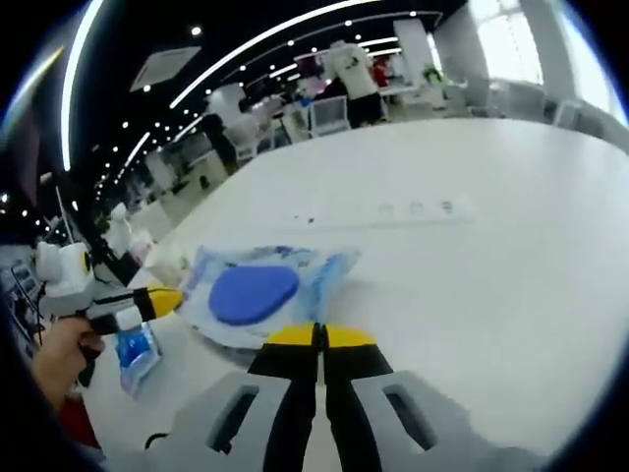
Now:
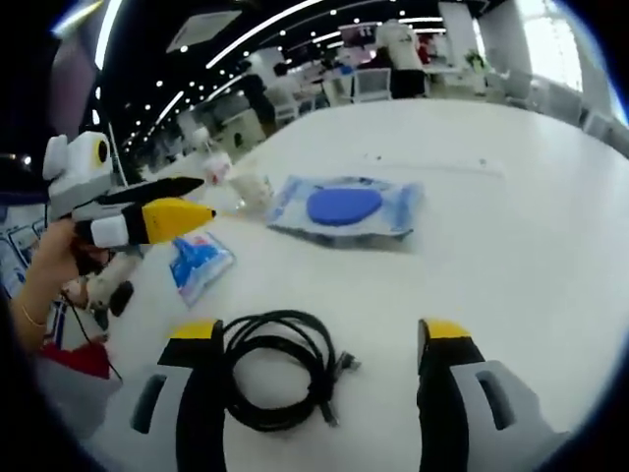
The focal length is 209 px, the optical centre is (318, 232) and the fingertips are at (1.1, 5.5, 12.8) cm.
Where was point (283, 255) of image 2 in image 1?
[192, 357]
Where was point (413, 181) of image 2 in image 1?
[346, 246]
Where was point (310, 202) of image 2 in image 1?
[214, 288]
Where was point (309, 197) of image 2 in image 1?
[216, 279]
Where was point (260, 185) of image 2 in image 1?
[174, 268]
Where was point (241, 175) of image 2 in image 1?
[153, 260]
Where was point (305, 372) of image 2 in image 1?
out of view
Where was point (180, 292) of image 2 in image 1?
[124, 384]
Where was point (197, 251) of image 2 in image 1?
[133, 341]
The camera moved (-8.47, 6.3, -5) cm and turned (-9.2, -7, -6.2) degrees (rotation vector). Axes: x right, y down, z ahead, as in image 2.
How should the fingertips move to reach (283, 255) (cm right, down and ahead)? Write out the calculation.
Match in image 1: (192, 357)
Lens distortion: too large to triangulate
Depth: about 25.7 cm
Right of the camera = (x - centre x) * depth / focal length = (283 - 318) * 25.7 / 209 = -4.3 cm
Down from the camera = (y - centre y) * depth / focal length = (255 - 232) * 25.7 / 209 = 2.8 cm
From the fingertips = (right, down, depth) - fingertips = (-4.3, 2.8, 25.7) - (1.1, 5.5, 12.8) = (-5.4, -2.7, 12.9) cm
Is that point where the fingertips would close? no
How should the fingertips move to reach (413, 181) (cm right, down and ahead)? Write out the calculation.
Match in image 1: (346, 246)
Lens distortion: too large to triangulate
Depth: about 28.2 cm
Right of the camera: about 14.1 cm
Down from the camera: about -7.6 cm
From the fingertips = (right, down, depth) - fingertips = (14.1, -7.6, 28.2) - (1.1, 5.5, 12.8) = (13.0, -13.1, 15.4) cm
Is that point where the fingertips would close? no
